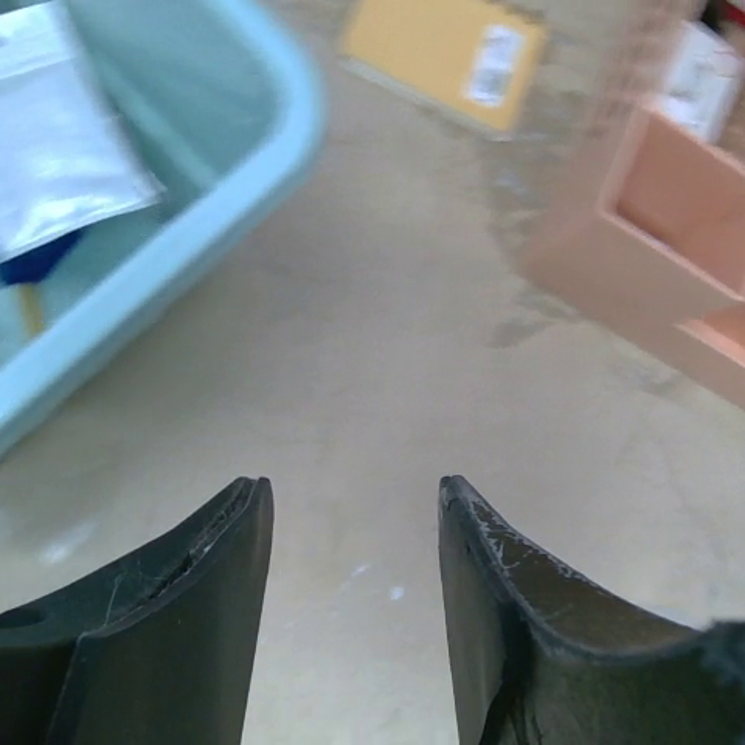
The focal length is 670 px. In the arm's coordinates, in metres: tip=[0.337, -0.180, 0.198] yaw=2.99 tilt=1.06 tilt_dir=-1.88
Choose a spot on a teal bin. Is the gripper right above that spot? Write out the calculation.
Teal bin: pixel (187, 232)
Spot straight below the gripper: (268, 506)
Offset right in the picture ≈ -0.040 m
Offset up in the picture ≈ 0.072 m
Picture right, in the arm's axes = (cos(yaw), sin(yaw)) = (cos(2.99), sin(2.99)) = (-0.989, 0.151)
Picture up, in the arm's axes = (-sin(yaw), cos(yaw)) = (-0.151, -0.989)
Move = offset right · picture right + offset up · picture up = -0.040 · (-0.989, 0.151) + 0.072 · (-0.151, -0.989) = (0.029, -0.077) m
Target = tip + move = (0.337, -0.180) + (0.029, -0.077) = (0.366, -0.257) m
Distance to move = √(0.029² + (-0.077)²) = 0.082 m
Lined up (within 0.02 m)? 0.082 ≥ 0.02, so no
